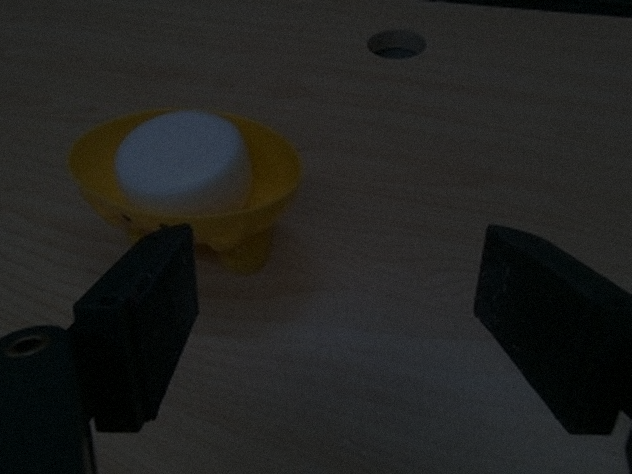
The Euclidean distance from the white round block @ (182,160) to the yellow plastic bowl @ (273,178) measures 5 cm.
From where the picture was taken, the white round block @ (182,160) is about 20 cm away.
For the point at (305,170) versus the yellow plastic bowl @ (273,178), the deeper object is the point at (305,170).
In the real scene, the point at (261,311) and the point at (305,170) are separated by 10 cm, point to point.
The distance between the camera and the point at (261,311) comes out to 22 cm.
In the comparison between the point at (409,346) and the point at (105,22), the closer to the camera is the point at (409,346).
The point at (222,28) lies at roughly 41 cm from the camera.
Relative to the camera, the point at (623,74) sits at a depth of 33 cm.
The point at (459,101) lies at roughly 32 cm from the camera.
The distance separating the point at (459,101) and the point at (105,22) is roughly 36 cm.
